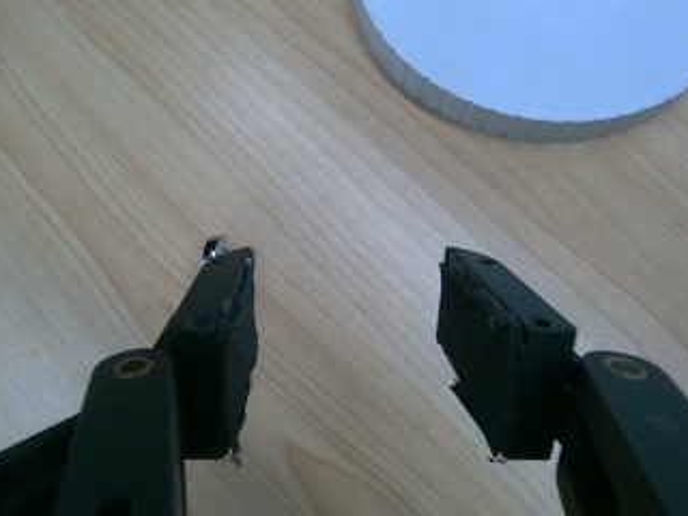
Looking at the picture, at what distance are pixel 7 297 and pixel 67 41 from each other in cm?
12.7

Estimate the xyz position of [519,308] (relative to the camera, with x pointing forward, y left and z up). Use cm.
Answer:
(7.8, -2.8, -0.8)

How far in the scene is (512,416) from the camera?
2.98 inches

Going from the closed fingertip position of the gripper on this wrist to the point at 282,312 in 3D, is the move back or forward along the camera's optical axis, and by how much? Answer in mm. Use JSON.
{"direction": "forward", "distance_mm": 73}

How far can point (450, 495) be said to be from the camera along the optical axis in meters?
0.170

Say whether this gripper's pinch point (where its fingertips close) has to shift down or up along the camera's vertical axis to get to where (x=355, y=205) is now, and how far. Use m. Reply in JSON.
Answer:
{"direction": "up", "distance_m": 0.029}

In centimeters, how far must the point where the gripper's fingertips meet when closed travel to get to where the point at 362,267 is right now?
7.8

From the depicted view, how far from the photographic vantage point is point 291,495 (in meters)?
0.168

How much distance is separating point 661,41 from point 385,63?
4.48 inches

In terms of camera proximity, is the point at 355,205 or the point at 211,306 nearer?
the point at 211,306

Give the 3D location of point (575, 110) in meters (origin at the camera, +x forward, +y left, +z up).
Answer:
(0.194, -0.092, 0.059)

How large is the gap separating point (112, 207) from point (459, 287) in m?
0.162

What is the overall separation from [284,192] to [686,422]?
0.529 feet

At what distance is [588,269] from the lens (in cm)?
19.2

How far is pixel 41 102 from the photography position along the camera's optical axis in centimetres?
20.9

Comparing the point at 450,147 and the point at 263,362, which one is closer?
the point at 263,362

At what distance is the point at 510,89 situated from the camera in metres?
0.197

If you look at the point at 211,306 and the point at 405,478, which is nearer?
the point at 211,306

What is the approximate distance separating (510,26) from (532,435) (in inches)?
7.35

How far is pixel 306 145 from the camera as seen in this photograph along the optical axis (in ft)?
0.670

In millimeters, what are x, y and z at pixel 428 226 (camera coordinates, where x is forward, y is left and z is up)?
(195, -34, 13)

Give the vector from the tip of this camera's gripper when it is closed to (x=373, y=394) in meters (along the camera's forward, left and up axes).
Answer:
(0.065, -0.010, -0.045)

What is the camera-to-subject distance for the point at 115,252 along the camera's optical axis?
190mm

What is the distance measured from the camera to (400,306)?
0.613 feet

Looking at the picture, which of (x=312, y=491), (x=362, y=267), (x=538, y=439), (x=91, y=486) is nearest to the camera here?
(x=91, y=486)

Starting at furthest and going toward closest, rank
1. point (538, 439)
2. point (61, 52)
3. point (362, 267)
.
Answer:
point (61, 52)
point (362, 267)
point (538, 439)

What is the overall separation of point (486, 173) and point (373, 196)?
1.93 inches
